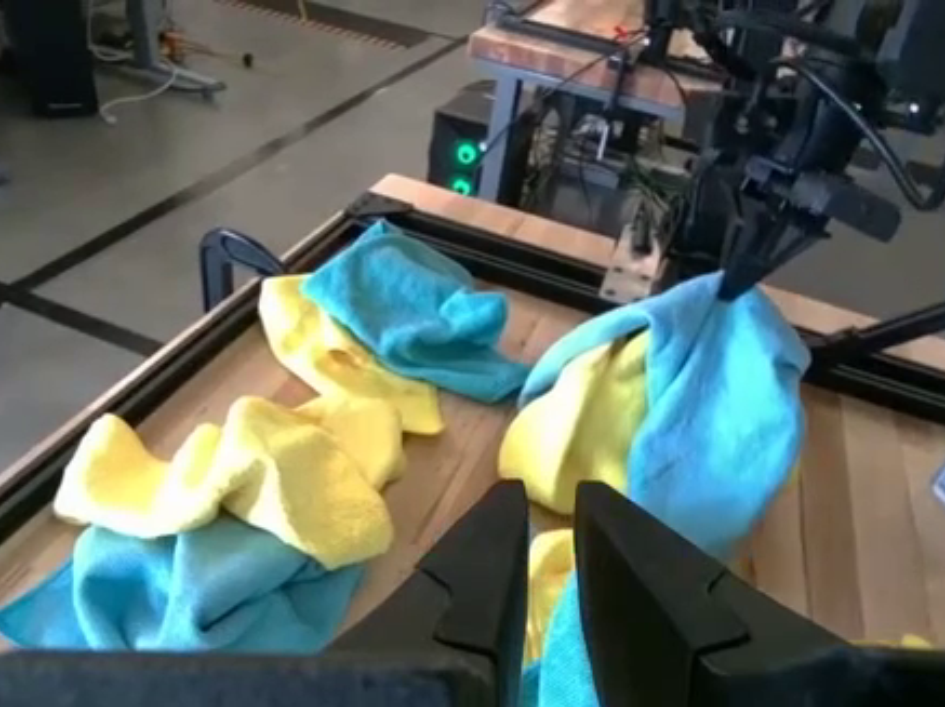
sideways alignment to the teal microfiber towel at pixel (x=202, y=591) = Left 16.0cm
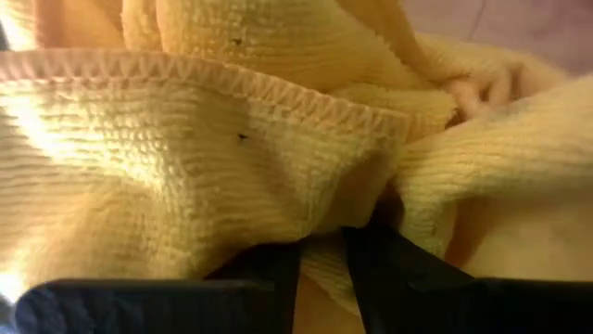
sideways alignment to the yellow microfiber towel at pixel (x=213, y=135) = Left 2.9cm
